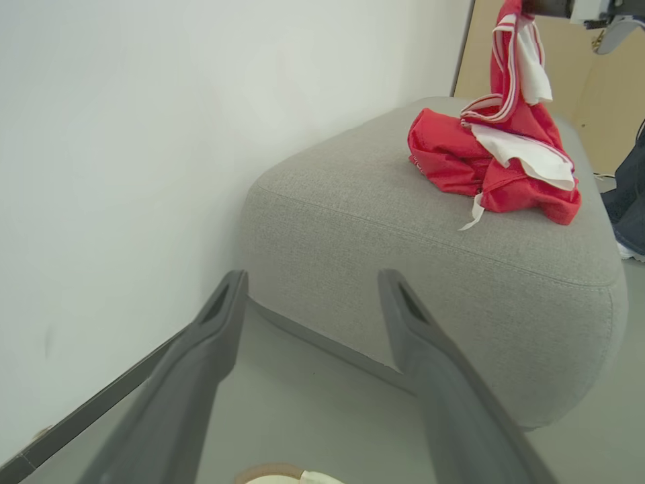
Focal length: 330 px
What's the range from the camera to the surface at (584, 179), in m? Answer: around 0.556 m
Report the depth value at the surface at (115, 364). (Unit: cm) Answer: around 52.0 cm
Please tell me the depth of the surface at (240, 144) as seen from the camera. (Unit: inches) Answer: around 22.8 in
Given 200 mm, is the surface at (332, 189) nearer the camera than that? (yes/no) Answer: no
